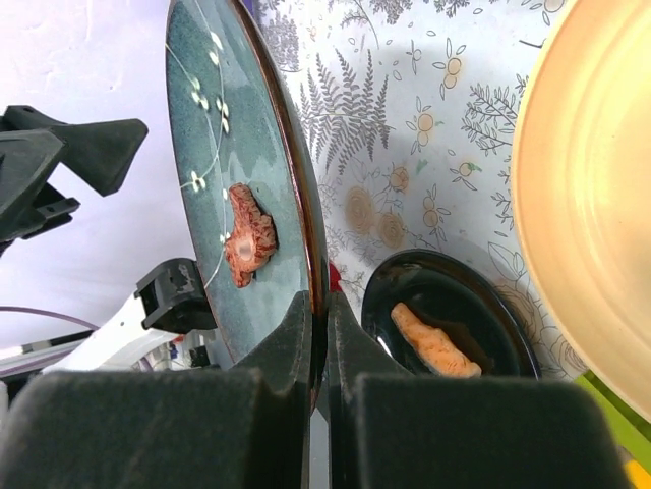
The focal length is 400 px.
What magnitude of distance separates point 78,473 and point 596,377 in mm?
190

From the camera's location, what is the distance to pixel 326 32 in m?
0.323

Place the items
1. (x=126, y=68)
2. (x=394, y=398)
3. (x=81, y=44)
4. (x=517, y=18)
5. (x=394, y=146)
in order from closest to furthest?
1. (x=394, y=398)
2. (x=517, y=18)
3. (x=394, y=146)
4. (x=81, y=44)
5. (x=126, y=68)

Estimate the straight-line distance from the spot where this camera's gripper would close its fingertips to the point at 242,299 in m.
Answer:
0.103

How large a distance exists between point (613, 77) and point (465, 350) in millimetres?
162

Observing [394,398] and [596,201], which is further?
[596,201]

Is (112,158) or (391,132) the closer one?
(391,132)

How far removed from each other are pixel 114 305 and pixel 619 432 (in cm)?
83.7

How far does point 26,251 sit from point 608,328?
79.6cm

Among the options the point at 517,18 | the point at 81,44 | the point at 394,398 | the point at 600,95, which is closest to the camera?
the point at 394,398

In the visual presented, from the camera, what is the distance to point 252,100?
16.9 cm

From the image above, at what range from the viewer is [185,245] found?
81.5cm

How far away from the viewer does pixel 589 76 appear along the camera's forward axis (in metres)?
0.155

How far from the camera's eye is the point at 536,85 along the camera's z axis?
16.0cm

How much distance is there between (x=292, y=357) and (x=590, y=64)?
159mm

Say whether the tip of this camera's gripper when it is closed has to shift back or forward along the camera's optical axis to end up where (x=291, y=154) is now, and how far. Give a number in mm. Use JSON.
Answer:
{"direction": "back", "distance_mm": 40}

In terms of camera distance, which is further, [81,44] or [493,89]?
[81,44]

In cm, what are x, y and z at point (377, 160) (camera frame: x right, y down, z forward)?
(3.8, -6.5, 29.6)

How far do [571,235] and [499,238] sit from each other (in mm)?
49

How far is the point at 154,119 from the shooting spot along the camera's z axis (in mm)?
670

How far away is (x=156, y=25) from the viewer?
1.998 ft

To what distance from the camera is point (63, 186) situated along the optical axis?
0.645 metres

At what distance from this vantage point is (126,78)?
2.040ft

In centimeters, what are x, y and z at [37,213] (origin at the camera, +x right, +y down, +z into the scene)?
(-20.6, -2.5, 28.2)

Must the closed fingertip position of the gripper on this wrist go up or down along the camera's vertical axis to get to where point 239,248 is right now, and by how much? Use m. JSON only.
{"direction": "up", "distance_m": 0.020}

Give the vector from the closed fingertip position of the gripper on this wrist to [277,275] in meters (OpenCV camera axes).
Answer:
(-0.022, -0.007, 0.041)

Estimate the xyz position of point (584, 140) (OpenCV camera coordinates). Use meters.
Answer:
(0.107, -0.045, 0.163)
